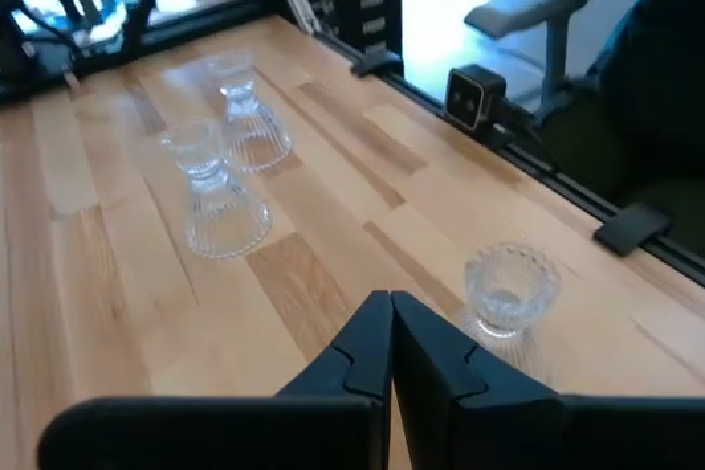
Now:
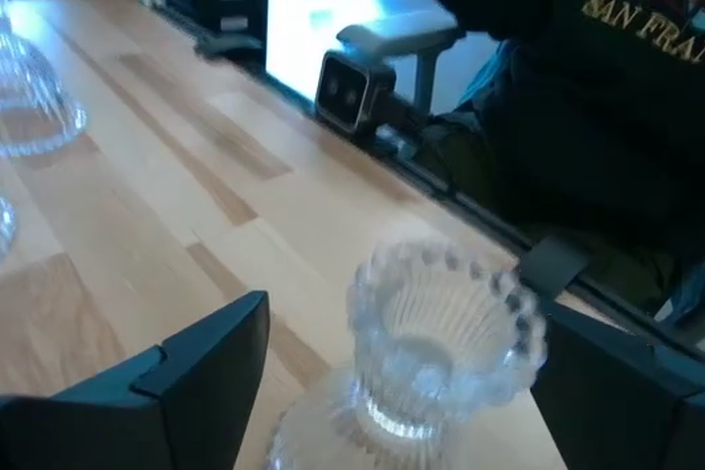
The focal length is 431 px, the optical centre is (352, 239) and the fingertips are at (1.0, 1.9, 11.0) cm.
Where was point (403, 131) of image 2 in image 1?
[514, 126]
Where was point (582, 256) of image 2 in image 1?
[660, 219]
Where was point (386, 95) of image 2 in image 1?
[498, 102]
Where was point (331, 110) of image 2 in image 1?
[457, 115]
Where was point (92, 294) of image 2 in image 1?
[316, 255]
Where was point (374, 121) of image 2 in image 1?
[490, 120]
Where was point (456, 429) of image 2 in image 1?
[530, 326]
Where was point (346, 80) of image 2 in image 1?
[466, 93]
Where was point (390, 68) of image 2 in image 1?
[502, 78]
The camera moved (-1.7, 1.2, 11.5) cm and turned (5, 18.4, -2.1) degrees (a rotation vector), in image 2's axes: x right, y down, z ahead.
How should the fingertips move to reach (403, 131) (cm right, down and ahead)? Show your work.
In image 1: (514, 126)
Lens distortion: small
With the camera's turn undone = (514, 126) rotated by (-5, -18.4, 2.1) degrees = (370, 175)
Parallax in y = 175 - 131 = 44 px
Pixels from centre = 175 - 239 = -64 px
Depth = (focal length * move down - pixels from centre * move ahead) / parallax = (431 * 1.2 - (-64) * 11.5) / 44 = (517.2 - (-736)) / 44 = 1253.2 / 44 = 28.5 cm
Right of the camera = (x - centre x) * depth / focal length = (403 - 352) * 28.5 / 431 = 3.4 cm
Down from the camera = (y - centre y) * depth / focal length = (131 - 239) * 28.5 / 431 = -7.1 cm
From the fingertips = (right, down, depth) - fingertips = (3.4, -7.1, 28.5) - (1.0, 1.9, 11.0) = (2.4, -9.0, 17.5) cm
Between the fingers? no
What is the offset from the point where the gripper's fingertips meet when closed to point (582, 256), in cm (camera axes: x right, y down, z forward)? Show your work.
In image 1: (660, 219)
Lens distortion: small
With the camera's turn undone = (660, 219) rotated by (-5, -18.4, 2.1) degrees = (485, 264)
Parallax in x = 485 - 582 = -97 px
Pixels from centre = 485 - 352 = 133 px
Depth = (focal length * move right - pixels from centre * move ahead) / parallax = (431 * (-1.7) - 133 * 11.5) / (-97) = (-732.7 - 1529.5) / (-97) = -2262.2 / (-97) = 23.3 cm
Right of the camera = (x - centre x) * depth / focal length = (582 - 352) * 23.3 / 431 = 12.4 cm
Down from the camera = (y - centre y) * depth / focal length = (256 - 239) * 23.3 / 431 = 0.9 cm
From the fingertips = (right, down, depth) - fingertips = (12.4, 0.9, 23.3) - (1.0, 1.9, 11.0) = (11.4, -1.0, 12.3) cm
Between the fingers? no
